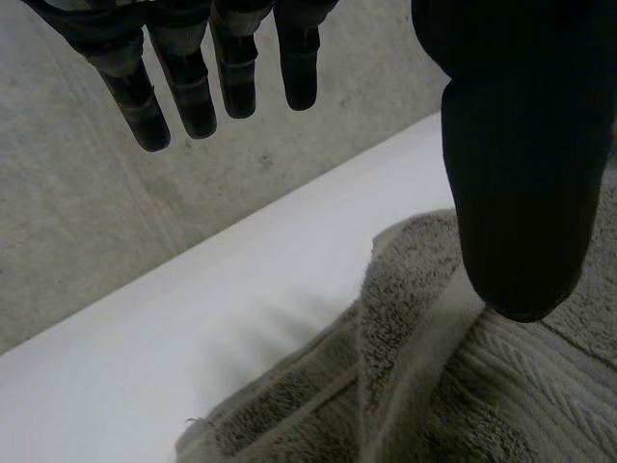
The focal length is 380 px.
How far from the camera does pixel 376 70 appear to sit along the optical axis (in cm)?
77.4

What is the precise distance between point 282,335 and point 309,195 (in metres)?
0.381

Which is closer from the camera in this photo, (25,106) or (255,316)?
(255,316)

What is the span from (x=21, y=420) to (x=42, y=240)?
0.308 meters

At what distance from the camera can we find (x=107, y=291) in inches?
22.42

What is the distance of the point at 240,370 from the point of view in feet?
0.772

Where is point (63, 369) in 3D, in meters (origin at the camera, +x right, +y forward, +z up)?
(-0.233, 0.355, -0.128)

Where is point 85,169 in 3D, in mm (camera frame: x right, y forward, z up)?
(-324, 543, 95)

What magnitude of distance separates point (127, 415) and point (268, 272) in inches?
6.61

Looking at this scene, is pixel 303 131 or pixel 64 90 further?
pixel 303 131

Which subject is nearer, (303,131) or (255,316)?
(255,316)

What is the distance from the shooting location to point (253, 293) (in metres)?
0.334

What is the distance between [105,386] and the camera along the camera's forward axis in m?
0.287

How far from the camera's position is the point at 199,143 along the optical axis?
24.30 inches

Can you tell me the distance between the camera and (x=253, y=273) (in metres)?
0.381

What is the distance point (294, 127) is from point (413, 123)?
0.972ft

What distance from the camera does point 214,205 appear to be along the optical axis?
0.640 meters
